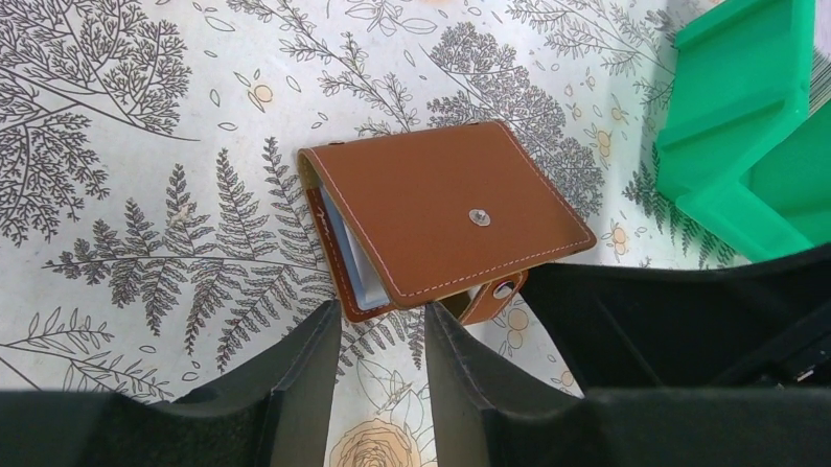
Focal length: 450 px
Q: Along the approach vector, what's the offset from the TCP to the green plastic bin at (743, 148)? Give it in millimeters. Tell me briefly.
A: Around 112 millimeters to go.
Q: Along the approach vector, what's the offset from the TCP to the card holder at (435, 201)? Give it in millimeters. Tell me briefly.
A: Around 41 millimeters to go.
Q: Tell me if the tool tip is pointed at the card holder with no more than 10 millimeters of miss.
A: No.
